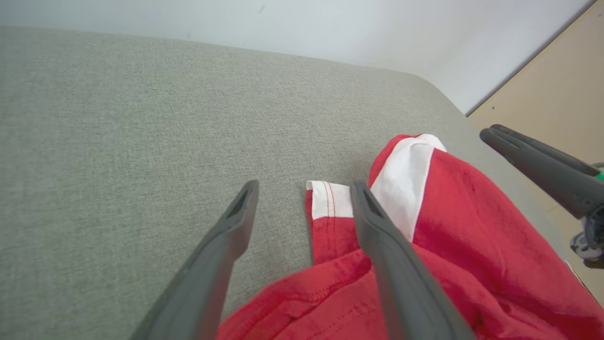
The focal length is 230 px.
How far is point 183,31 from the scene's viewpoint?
38.1 cm

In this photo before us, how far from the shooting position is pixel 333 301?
118mm

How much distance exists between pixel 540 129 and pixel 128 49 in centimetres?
132.1

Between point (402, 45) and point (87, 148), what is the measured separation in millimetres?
697

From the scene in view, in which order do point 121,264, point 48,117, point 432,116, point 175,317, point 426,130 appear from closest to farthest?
1. point 175,317
2. point 121,264
3. point 48,117
4. point 426,130
5. point 432,116

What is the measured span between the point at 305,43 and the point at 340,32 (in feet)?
0.287

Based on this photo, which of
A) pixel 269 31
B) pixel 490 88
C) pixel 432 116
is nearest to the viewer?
pixel 432 116

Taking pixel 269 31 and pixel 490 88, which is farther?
pixel 490 88

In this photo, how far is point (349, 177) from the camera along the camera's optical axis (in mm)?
206

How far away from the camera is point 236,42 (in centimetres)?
43.3

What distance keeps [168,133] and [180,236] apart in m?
0.076

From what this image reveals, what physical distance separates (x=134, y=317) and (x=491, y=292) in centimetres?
18.6

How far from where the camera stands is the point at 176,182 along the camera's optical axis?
5.65 inches

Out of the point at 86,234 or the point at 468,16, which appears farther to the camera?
the point at 468,16

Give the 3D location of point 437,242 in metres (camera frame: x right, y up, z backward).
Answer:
(0.081, -0.047, -0.134)

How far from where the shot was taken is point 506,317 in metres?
0.113

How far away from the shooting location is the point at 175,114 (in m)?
0.176

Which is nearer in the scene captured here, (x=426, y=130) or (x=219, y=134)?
(x=219, y=134)

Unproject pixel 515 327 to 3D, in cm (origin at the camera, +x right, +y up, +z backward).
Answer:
(11.4, -8.6, -11.2)

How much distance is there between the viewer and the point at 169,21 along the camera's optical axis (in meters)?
0.361

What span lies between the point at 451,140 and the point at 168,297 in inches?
16.14

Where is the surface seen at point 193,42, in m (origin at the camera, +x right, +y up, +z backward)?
(-0.119, 0.136, -0.255)

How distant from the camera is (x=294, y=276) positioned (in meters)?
0.118
